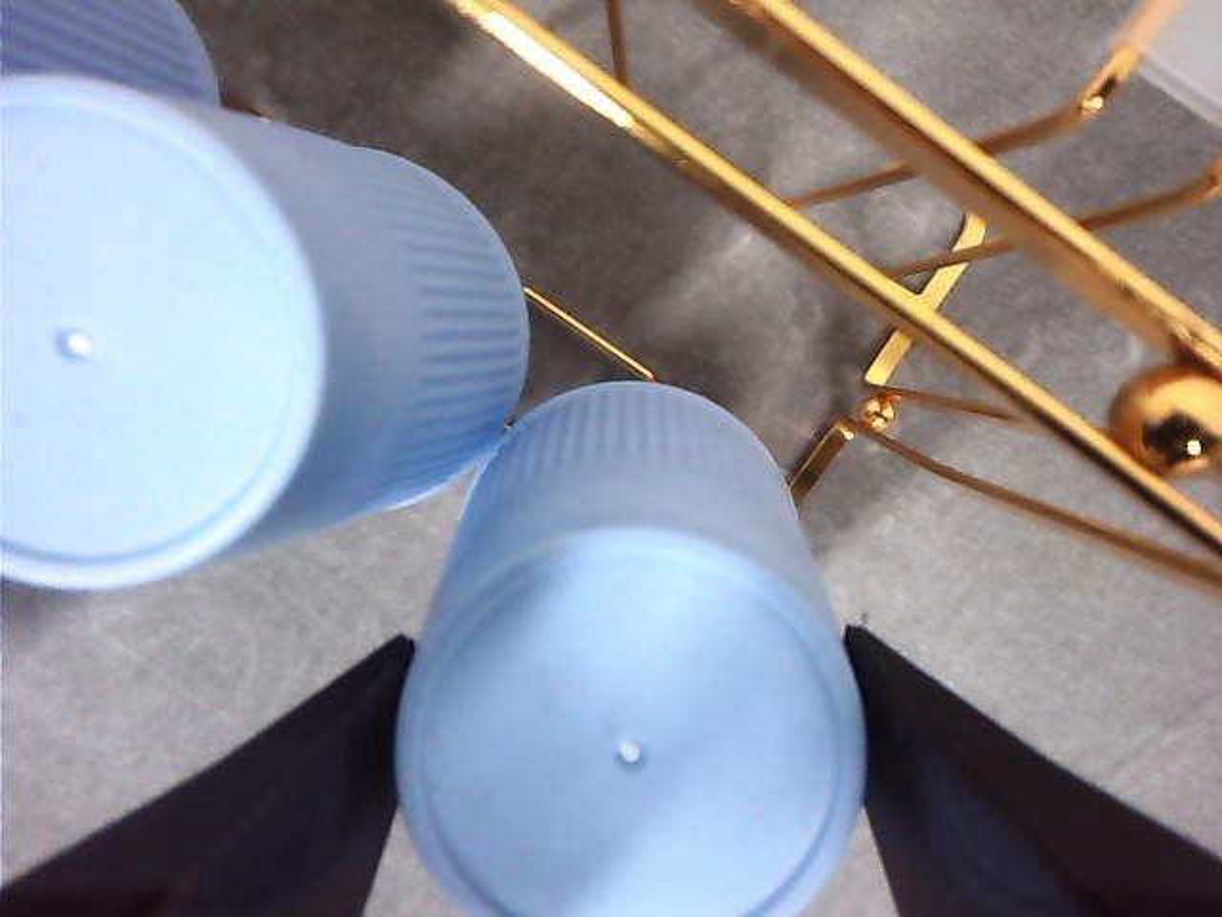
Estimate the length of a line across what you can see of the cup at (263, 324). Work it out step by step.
True size ≈ 5.0 cm
Opposite edges: (263, 123), (263, 543)
Size in the image = 543 - 123 = 420 px
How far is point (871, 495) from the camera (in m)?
0.244
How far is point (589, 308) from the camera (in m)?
0.236
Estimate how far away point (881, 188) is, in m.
0.229
